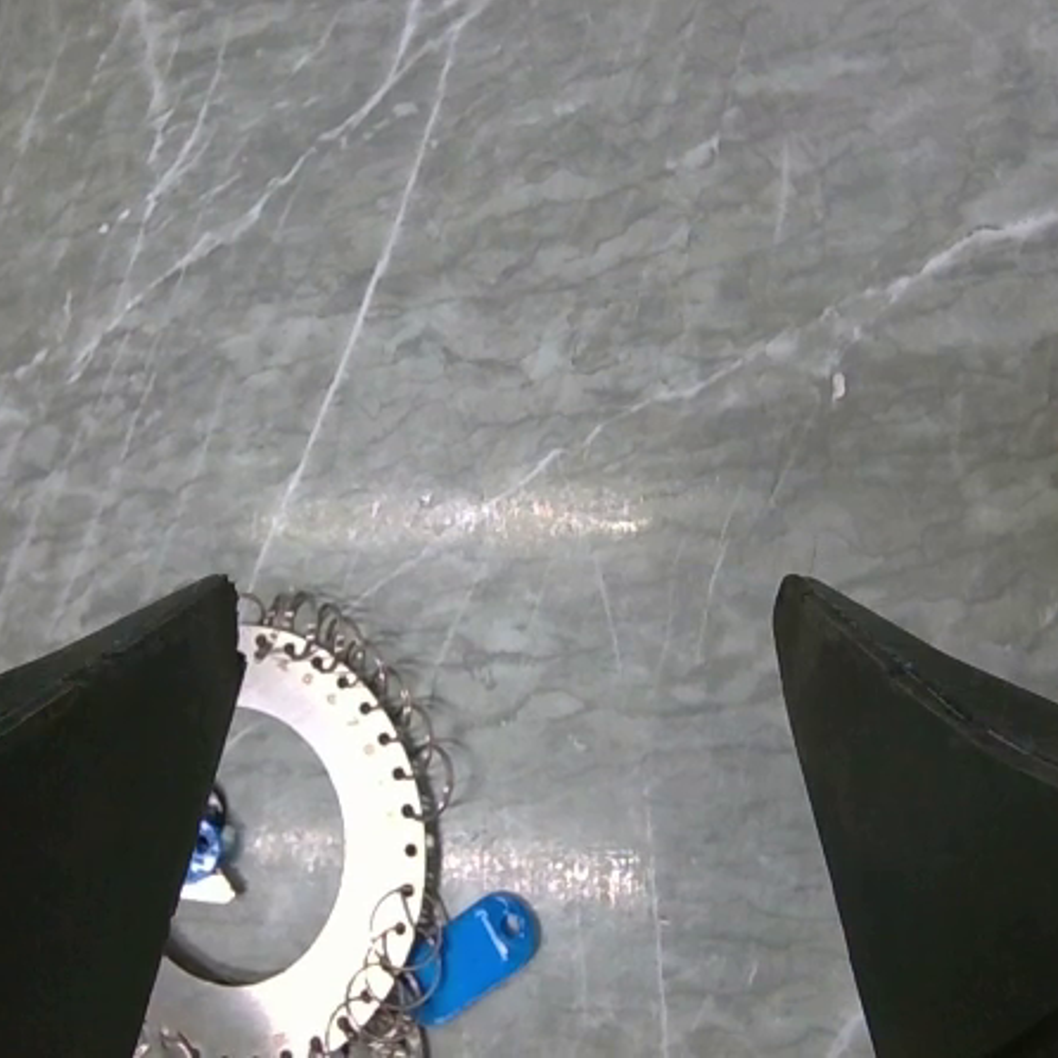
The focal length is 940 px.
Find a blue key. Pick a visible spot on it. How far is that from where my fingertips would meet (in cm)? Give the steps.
Where the fingertips would meet: at (503, 600), depth: about 14.9 cm
Blue key: at (489, 940), depth: about 27.0 cm
Ahead = object depth - fingertip depth = 27.0 - 14.9 = 12.1 cm
Right of the fingertips: about -0.8 cm
Down from the fingertips: about 11.4 cm
Distance = sqrt(ahead^2 + right^2 + down^2) = sqrt(12.1^2 + (-0.8)^2 + 11.4^2) = 16.6 cm
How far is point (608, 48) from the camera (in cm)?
29.7
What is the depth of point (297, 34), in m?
0.339
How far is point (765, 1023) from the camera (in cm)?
24.6
